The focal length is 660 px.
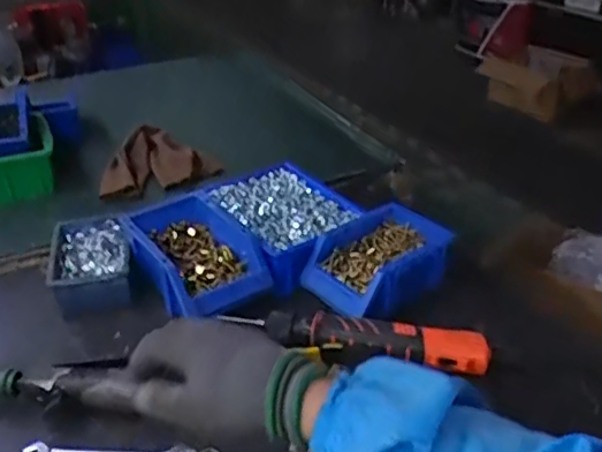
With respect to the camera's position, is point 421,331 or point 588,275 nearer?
point 421,331

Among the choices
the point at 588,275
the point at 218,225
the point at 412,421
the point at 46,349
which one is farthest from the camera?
the point at 588,275

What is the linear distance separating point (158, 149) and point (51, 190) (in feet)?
0.600

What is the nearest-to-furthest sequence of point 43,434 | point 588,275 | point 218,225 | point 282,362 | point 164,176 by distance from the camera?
point 282,362 → point 43,434 → point 218,225 → point 164,176 → point 588,275

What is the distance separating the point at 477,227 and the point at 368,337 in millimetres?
1098

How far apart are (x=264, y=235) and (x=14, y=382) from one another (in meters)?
0.326

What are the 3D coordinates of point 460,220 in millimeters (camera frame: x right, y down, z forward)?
(416, -13, 1724)

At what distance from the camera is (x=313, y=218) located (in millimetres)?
840

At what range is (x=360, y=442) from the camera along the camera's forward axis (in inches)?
15.06

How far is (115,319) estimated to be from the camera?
77.0cm

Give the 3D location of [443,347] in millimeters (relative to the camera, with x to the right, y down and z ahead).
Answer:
(143, 121, 662)

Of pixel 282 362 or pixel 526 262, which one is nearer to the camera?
pixel 282 362

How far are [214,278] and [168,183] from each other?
0.291 meters

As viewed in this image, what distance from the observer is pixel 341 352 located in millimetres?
669

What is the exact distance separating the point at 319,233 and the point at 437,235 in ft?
0.471

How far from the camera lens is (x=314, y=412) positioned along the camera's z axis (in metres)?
0.418

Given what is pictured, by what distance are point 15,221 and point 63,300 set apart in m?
0.345

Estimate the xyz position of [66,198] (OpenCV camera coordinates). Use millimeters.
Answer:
(-379, -44, 1050)

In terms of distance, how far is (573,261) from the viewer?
1561mm

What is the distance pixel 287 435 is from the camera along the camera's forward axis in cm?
41.8

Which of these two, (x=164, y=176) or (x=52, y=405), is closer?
(x=52, y=405)

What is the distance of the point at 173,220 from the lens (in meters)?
0.852

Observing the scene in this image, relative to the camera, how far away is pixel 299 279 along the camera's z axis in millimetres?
788
